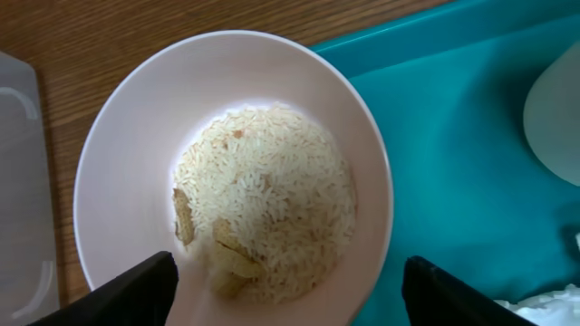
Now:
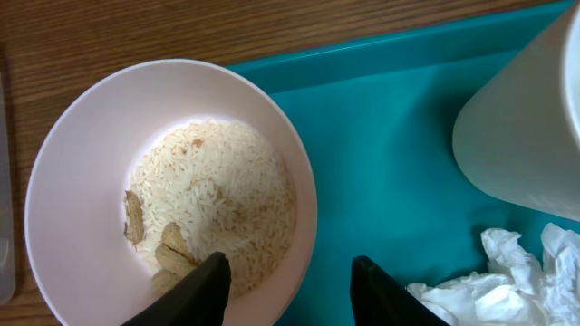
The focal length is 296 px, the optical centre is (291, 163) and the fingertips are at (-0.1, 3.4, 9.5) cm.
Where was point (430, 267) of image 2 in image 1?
[508, 280]
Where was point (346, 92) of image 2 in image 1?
[391, 79]
